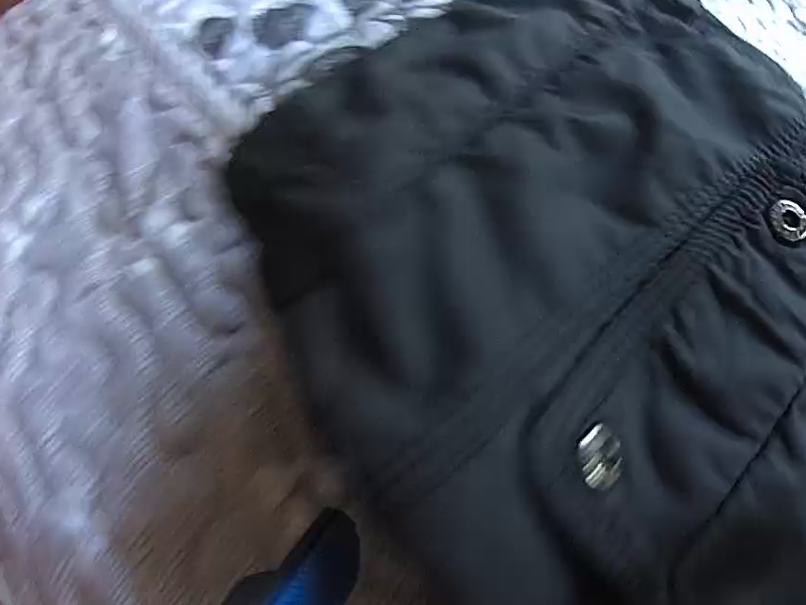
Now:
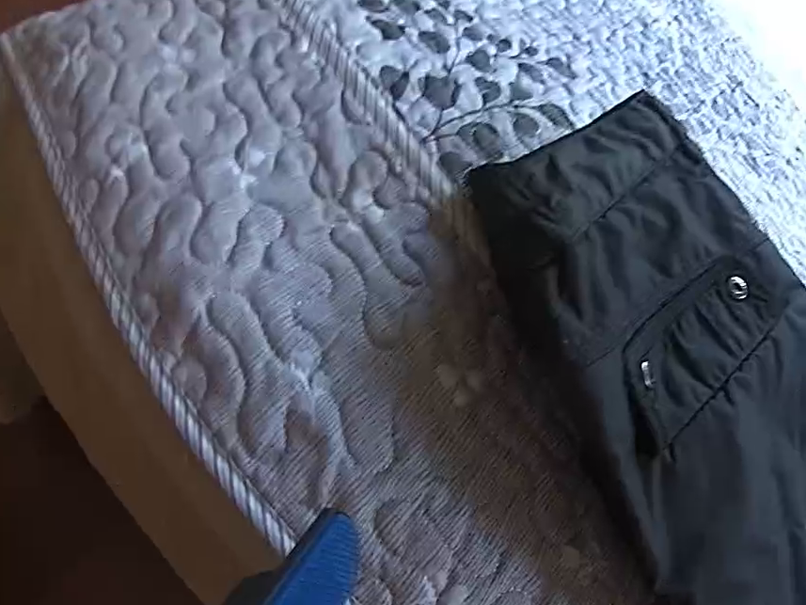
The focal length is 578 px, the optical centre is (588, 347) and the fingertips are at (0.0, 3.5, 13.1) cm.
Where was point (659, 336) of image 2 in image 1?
[638, 353]
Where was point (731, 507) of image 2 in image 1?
out of view
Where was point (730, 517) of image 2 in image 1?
out of view
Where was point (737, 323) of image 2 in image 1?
[798, 289]
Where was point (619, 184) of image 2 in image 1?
[516, 76]
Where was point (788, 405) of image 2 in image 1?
out of view
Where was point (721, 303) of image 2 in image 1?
[763, 257]
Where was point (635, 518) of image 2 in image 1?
out of view
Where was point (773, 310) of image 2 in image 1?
out of view
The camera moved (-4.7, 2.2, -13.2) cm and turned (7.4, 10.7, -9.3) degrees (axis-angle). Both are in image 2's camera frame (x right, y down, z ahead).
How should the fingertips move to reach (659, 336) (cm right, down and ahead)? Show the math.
In image 1: (638, 353)
Lens distortion: small
With the camera's turn undone = (638, 353) rotated by (-7.4, -10.7, 9.3) degrees = (522, 427)
Shift in x = 522 − 659 = -137 px
Pixels from centre = 522 − 588 = -66 px
Depth = (focal length × move right − pixels from centre × move ahead) ÷ shift = (578 × (-4.7) − (-66) × (-13.2)) ÷ (-137) = (-2716.6 − 871.2) ÷ (-137) = -3587.8 ÷ (-137) = 26.2 cm
Right of the camera = (x − centre x) × depth ÷ focal length = (659 − 588) × 26.2 ÷ 578 = 3.2 cm
Down from the camera = (y − centre y) × depth ÷ focal length = (336 − 347) × 26.2 ÷ 578 = -0.5 cm
From the fingertips = (right, down, depth) − fingertips = (3.2, -0.5, 26.2) − (0.0, 3.5, 13.1) = (3.2, -4.0, 13.1) cm
Between the fingers? no
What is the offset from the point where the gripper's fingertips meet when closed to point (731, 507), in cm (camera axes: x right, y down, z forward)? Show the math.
In image 1: out of view, so can't triangulate
Depth ≈ 24.2 cm
Right of the camera ≈ 6.3 cm
Down from the camera ≈ 7.1 cm
From the fingertips = (right, down, depth) − fingertips = (6.3, 7.1, 24.2) − (0.0, 3.5, 13.1) = (6.3, 3.6, 11.1) cm
Between the fingers? no
